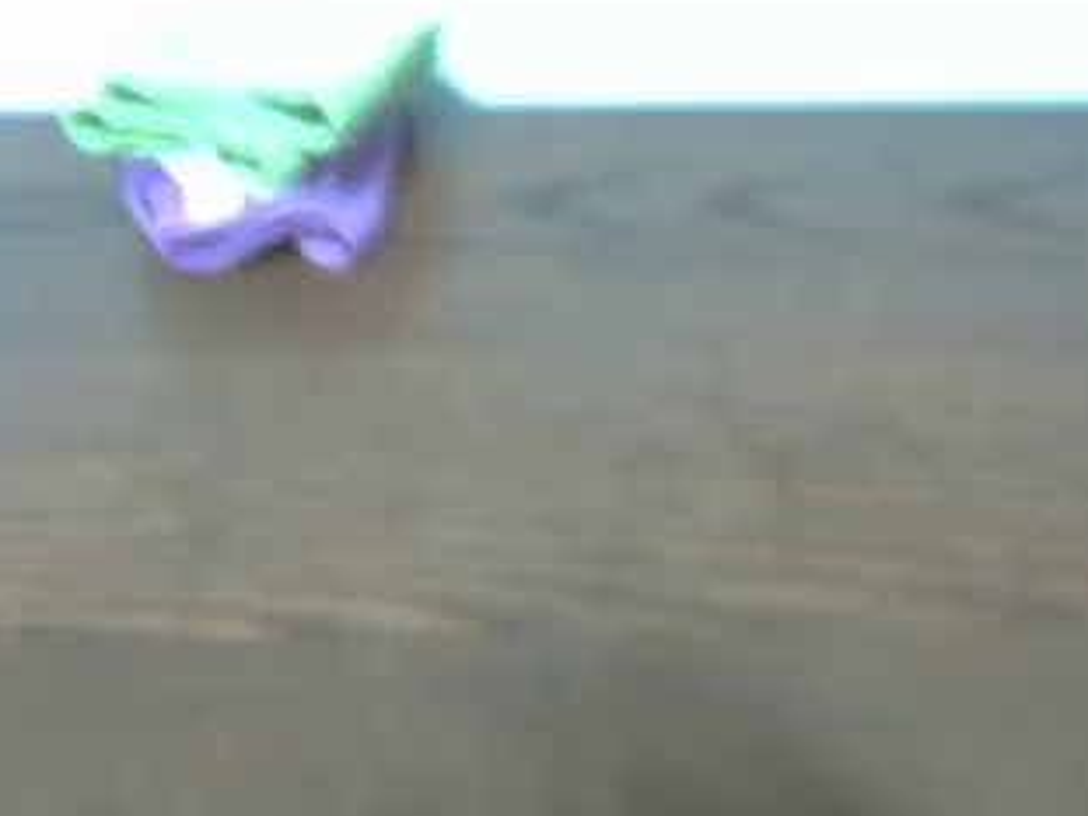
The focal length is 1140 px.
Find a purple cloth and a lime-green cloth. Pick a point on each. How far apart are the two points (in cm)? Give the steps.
Purple cloth: at (330, 211), depth ≈ 45.9 cm
Lime-green cloth: at (274, 127), depth ≈ 44.3 cm
Offset in the image plane ≈ 3.3 cm
Depth offset = 45.9 - 44.3 = 1.6 cm
Distance = √(offset in the image plane² + depth offset²) = √(3.3² + 1.6²) = 3.7 cm
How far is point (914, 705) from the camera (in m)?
0.32
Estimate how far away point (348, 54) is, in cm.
47.7
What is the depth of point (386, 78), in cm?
48.2
